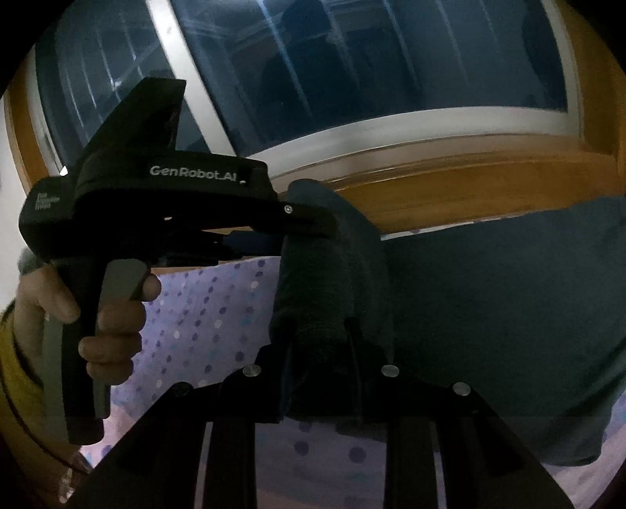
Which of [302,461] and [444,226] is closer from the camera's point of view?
[302,461]

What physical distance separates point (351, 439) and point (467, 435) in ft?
0.363

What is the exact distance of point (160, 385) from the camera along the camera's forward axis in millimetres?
225

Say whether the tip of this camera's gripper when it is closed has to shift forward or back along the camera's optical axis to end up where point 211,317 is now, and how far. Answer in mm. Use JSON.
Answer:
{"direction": "forward", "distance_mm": 155}

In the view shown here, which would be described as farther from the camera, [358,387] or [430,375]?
[430,375]

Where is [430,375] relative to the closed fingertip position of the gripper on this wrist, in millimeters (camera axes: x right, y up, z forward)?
(82, -43, 18)

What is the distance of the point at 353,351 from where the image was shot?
9.8 centimetres

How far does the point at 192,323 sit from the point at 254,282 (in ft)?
0.350

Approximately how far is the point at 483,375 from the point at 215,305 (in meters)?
0.305

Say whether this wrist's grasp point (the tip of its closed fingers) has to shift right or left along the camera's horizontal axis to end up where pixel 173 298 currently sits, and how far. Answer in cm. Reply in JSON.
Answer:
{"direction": "left", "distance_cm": 24.0}

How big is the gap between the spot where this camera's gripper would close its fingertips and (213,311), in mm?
210

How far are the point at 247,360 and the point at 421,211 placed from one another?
0.805 ft

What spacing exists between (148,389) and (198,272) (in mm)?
212

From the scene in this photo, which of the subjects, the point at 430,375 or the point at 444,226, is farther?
the point at 444,226

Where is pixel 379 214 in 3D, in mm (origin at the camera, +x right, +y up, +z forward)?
(72, 58, 262)

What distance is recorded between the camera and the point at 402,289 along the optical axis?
0.701 feet

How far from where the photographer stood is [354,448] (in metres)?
0.129

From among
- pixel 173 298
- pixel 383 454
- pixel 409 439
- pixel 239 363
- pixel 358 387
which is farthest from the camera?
pixel 173 298

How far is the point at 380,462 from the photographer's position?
0.379 ft

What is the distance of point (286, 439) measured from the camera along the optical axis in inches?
5.86

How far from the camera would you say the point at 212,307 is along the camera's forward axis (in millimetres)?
298

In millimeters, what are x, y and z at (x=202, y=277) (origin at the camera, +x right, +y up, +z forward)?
(-182, -19, 361)

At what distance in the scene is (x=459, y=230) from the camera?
235 millimetres

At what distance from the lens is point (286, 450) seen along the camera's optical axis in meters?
0.142

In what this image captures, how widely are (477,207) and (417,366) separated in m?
0.201

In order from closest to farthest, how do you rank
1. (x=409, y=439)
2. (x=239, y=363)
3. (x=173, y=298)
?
1. (x=409, y=439)
2. (x=239, y=363)
3. (x=173, y=298)

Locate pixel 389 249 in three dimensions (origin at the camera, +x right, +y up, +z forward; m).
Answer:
(0.081, 0.017, 0.254)
